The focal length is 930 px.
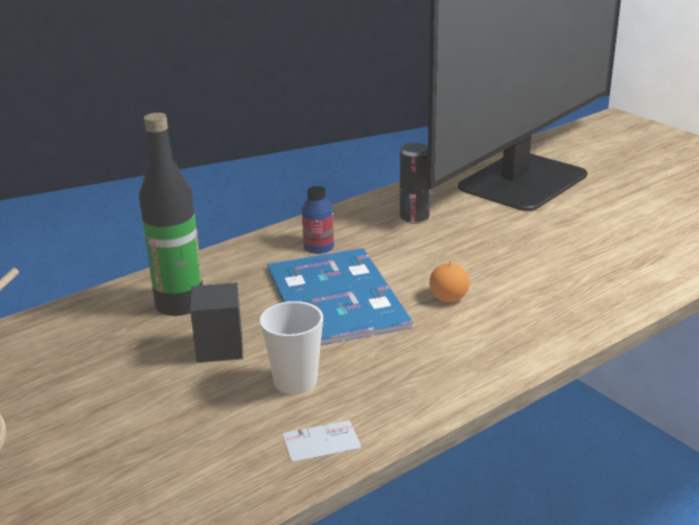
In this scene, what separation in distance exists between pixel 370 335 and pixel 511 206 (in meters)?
0.479

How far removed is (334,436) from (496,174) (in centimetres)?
80.9

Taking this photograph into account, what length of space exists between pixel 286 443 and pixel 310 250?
1.582ft

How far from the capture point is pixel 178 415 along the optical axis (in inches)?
46.37

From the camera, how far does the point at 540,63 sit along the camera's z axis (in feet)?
5.488

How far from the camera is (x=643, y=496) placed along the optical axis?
2.102 m

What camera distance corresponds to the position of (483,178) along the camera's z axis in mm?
1766

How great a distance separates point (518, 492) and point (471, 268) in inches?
32.95

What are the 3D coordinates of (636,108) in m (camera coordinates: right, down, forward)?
(0.633, -0.340, 2.058)

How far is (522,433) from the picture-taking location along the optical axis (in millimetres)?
2299

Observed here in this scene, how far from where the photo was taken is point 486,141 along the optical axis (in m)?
1.616

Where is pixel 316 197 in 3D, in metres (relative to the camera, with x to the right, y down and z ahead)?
(-0.054, -0.106, 1.503)

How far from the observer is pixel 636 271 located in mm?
1468

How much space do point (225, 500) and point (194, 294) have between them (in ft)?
1.075

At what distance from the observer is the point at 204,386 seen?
4.037 feet

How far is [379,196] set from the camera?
173.3cm

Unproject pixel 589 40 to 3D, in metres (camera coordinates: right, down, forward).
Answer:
(0.460, -0.425, 1.786)

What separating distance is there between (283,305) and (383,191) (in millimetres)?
583
